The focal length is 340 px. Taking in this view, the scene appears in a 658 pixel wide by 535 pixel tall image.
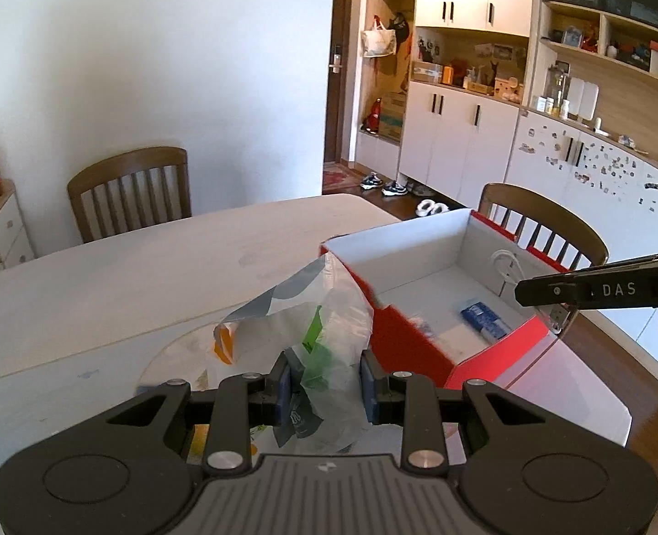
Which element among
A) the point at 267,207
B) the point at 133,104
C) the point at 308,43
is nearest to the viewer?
the point at 267,207

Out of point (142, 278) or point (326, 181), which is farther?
point (326, 181)

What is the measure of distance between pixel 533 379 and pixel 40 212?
1492mm

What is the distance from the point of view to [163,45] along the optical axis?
89.6 cm

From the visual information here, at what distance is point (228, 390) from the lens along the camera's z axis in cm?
8.9

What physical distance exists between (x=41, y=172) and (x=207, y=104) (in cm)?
67.9

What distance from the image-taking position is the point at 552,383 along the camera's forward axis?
361 millimetres

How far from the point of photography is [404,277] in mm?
506

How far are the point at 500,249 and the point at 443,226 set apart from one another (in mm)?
98

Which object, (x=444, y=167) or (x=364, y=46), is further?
(x=364, y=46)

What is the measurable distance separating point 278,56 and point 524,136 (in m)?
1.488

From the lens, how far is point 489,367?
1.018 ft

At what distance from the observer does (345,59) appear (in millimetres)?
2815

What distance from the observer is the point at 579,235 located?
76.4 cm

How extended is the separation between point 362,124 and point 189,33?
7.683 feet

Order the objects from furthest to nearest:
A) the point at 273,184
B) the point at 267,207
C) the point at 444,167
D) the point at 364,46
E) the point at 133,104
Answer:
the point at 364,46 → the point at 444,167 → the point at 273,184 → the point at 133,104 → the point at 267,207

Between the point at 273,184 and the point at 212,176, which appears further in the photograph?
the point at 273,184

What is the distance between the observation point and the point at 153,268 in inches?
20.20

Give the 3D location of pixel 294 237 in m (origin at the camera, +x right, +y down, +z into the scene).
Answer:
(-0.063, -0.054, 0.617)

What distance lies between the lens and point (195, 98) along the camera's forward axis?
3.524 feet

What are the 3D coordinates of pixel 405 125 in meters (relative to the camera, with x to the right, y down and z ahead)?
(0.616, -1.149, 2.550)

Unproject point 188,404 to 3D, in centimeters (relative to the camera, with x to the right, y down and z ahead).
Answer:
(-3.9, 3.8, 8.5)

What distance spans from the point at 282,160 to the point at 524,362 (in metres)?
1.250
